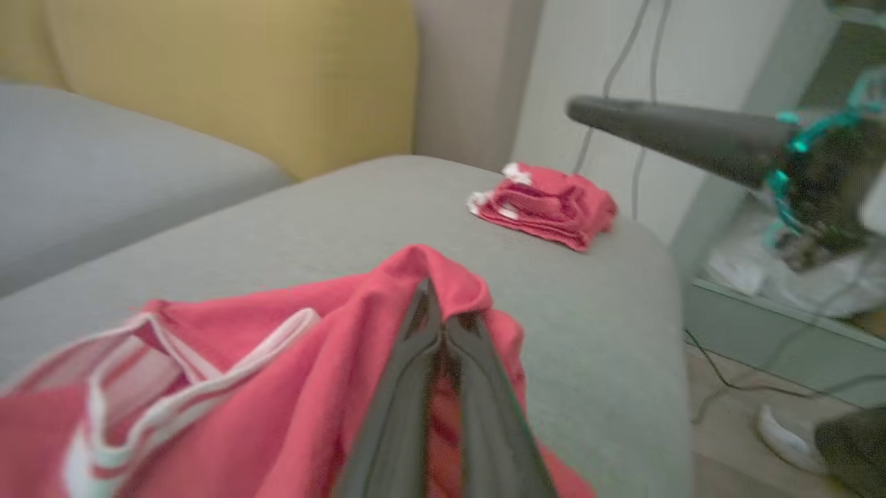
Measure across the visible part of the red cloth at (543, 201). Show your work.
Real size ≈ 15.1 cm
Edge pixels: (498, 186), (611, 224)
Size in pixels = √((611 - 498)² + (224 - 186)²) = 119 px
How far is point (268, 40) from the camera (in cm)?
53.8
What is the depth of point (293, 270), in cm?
28.4
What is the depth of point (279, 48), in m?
0.538
